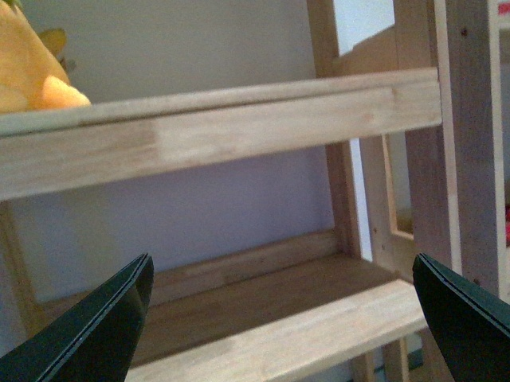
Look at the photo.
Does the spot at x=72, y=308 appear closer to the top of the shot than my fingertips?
no
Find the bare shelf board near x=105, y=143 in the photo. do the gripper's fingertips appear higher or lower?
lower
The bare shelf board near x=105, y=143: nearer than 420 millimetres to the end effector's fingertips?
yes
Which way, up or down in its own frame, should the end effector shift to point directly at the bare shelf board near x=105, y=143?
down
